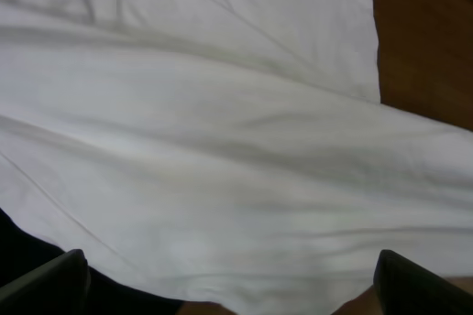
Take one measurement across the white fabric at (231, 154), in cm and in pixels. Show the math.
Physical size ≈ 21.8 cm
Edge pixels: (194, 299), (254, 69)
Size in the image = √((254 - 194)² + (299 - 69)²) = 238 px
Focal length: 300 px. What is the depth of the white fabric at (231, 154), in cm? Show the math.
Distance from the camera = focal length × physical size / size in the image = 300 × 21.8 / 238 = 27.5 cm
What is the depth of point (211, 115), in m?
0.273
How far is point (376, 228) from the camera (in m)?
0.320
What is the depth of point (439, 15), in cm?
38.1
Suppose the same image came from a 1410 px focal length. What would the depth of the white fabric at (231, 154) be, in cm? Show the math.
Distance from the camera = focal length × physical size / size in the image = 1410 × 21.8 / 238 = 129.2 cm
